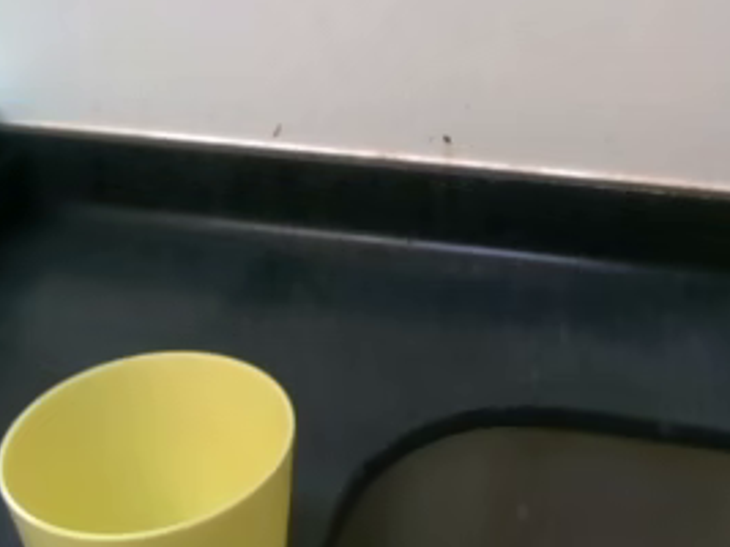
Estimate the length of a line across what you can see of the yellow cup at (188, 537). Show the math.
Actual size ≈ 6.7 cm
Edge pixels: (20, 537), (285, 537)
Size in the image = 285 - 20 = 265 px
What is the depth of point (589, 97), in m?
0.486
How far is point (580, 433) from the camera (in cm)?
39.7
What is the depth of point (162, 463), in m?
0.277
